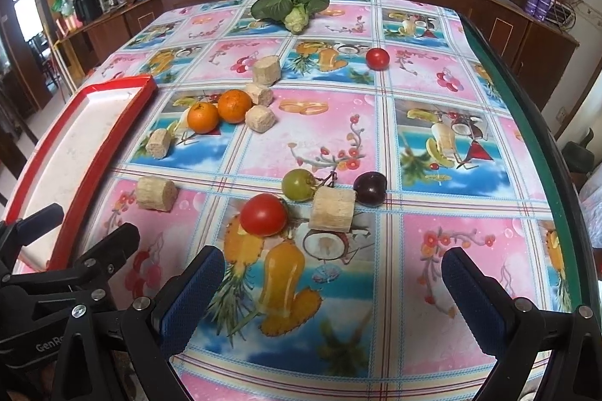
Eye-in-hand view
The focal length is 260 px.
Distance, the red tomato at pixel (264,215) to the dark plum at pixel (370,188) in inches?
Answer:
3.1 inches.
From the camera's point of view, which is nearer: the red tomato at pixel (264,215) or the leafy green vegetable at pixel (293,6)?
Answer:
The red tomato.
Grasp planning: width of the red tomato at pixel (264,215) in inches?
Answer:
1.4 inches.
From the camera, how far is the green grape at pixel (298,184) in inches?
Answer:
7.4 inches.
